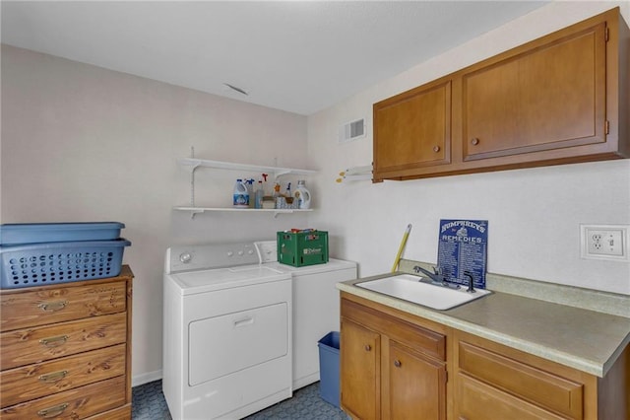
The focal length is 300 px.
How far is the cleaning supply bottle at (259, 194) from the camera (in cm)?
281.2
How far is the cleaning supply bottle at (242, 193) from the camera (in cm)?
264.5
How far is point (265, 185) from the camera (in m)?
2.943
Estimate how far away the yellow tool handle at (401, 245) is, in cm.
221.1
